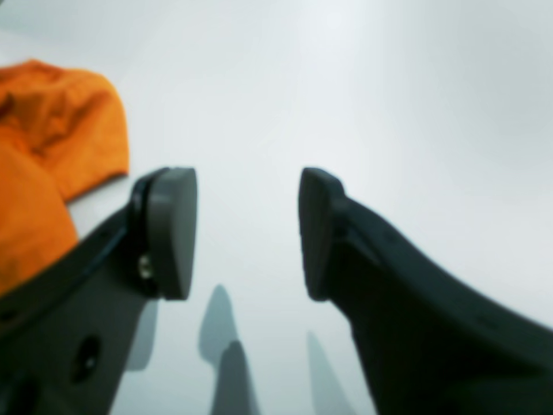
Q1. How far is the surface at column 139, row 168 from where the picture was taken?
A. 12.4 cm B. 6.2 cm C. 24.9 cm D. 3.1 cm
A1. C

Q2. How much distance separates the camera from the surface at column 83, row 374?
A. 6.4 cm B. 11.7 cm
A2. A

Q3. Estimate how far from the lens the surface at column 521, row 47 is.
A. 23.6 cm B. 49.0 cm
A3. A

Q4. Estimate depth: the surface at column 98, row 221.
A. 23.5 cm B. 41.0 cm C. 13.5 cm D. 71.6 cm
A4. A

Q5. Find the distance between the surface at column 139, row 168 and the surface at column 222, row 79.
A. 19.3 cm B. 10.5 cm C. 35.5 cm D. 65.2 cm
A5. B

Q6. Quick one: the surface at column 222, row 79 nearer the lens than the surface at column 105, row 234?
A. No B. Yes
A6. A

Q7. distance camera the surface at column 516, row 27
A. 24.2 cm B. 158.8 cm C. 84.9 cm D. 45.4 cm
A7. A

Q8. Determine the distance from the surface at column 521, row 47 to the surface at column 516, row 27.
A. 1.9 cm B. 0.9 cm
A8. A

